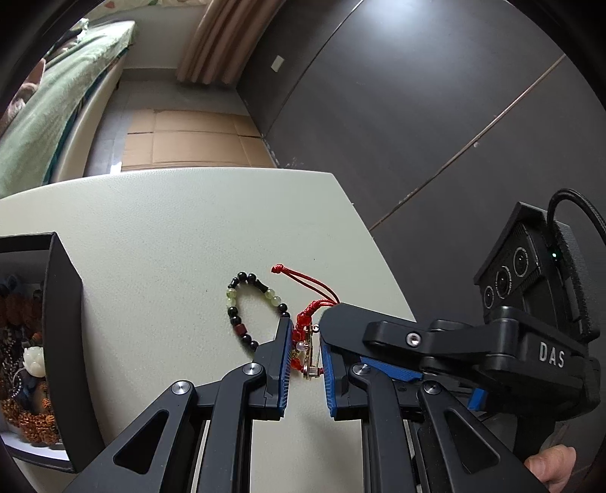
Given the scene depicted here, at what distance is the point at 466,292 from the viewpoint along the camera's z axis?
19.05 inches

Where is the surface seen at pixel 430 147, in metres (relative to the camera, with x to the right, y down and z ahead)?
(0.327, -0.304, 0.491)

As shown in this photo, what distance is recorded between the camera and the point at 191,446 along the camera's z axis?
0.05 m

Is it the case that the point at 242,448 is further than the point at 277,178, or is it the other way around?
the point at 277,178

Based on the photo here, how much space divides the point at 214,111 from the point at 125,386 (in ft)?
4.39

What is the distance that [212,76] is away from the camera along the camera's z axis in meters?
1.00

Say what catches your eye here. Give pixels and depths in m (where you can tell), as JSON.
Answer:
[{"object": "black jewelry box", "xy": [57, 341]}, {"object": "white table", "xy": [171, 228], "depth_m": 0.164}]

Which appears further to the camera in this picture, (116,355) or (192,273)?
(192,273)

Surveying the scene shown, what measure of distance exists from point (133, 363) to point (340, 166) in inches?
30.44

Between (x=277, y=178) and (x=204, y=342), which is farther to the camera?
(x=277, y=178)

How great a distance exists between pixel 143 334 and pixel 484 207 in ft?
2.07

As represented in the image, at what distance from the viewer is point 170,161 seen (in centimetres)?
72.1

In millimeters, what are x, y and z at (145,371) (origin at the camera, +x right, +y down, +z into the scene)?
(-99, 67, 109)

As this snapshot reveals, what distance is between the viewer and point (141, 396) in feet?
0.33

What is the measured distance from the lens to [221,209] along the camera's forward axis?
197 mm

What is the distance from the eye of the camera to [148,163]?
2.172 feet

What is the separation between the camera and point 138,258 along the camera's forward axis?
138 mm

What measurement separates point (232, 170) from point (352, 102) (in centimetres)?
64.8
